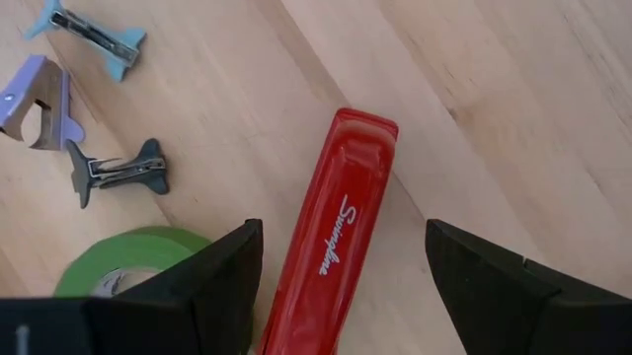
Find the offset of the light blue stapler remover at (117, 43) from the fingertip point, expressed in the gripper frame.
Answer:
13.5 cm left, 6.8 cm up and 11.6 cm forward
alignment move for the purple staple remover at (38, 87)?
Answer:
17.7 cm left and 4.3 cm up
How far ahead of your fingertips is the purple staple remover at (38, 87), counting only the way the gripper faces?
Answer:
9.8 cm
